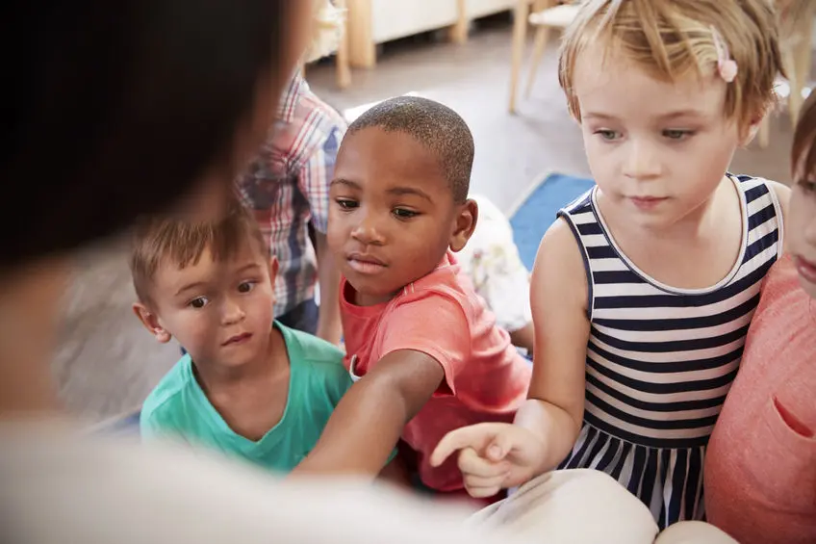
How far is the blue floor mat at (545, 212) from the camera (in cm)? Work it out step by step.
Edges: (589, 178), (525, 266)
Real size ≈ 26.2 cm
Apparent size = √((589 - 525)² + (266 - 178)²) = 109 px
Focal length ≈ 730 px
Distance = focal length · real size / apparent size = 730 · 26.2 / 109 = 175.5 cm
